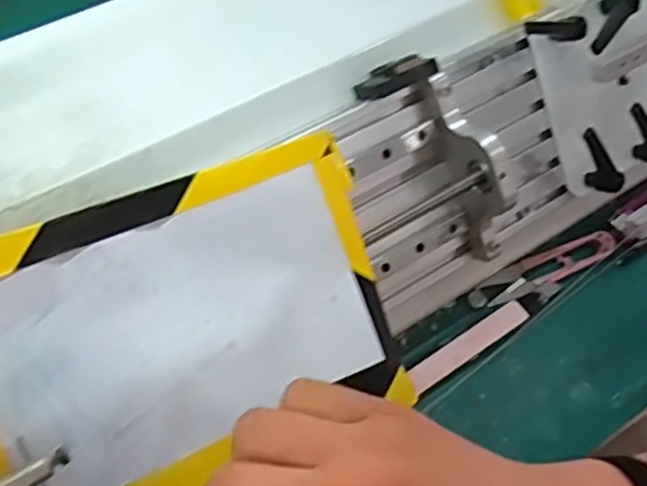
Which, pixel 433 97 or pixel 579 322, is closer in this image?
pixel 433 97

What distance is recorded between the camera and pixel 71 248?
31.7cm

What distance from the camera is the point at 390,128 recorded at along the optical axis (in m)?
0.417

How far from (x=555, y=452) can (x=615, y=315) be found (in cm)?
10.9

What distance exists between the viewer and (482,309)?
472 mm

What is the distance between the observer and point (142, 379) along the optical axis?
32.3 cm

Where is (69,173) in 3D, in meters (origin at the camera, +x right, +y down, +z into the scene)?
(-0.128, -0.035, 0.352)

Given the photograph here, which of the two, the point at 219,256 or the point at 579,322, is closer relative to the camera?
the point at 219,256

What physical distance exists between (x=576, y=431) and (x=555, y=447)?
0.056 ft

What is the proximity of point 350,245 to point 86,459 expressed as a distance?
15.7cm

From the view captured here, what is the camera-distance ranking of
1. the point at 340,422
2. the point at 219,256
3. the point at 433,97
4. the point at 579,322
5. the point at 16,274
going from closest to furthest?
the point at 340,422 → the point at 16,274 → the point at 219,256 → the point at 433,97 → the point at 579,322

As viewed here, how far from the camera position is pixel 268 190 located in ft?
1.128

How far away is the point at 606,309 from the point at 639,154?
0.108m

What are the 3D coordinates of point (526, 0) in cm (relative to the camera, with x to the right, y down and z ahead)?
(12.4, -14.9, 43.0)

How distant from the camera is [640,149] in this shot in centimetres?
47.6

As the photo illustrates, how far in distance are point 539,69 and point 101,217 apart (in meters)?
0.282

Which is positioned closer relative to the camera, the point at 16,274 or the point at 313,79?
the point at 16,274

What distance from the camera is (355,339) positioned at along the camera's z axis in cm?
35.5

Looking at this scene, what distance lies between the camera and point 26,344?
12.05 inches

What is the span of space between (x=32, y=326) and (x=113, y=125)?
11.4 centimetres

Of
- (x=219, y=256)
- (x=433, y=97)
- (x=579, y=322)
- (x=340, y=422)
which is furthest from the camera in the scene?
(x=579, y=322)

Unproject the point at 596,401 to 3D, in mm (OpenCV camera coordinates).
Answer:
(172, 99, 447)

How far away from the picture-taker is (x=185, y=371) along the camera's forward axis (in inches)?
12.96
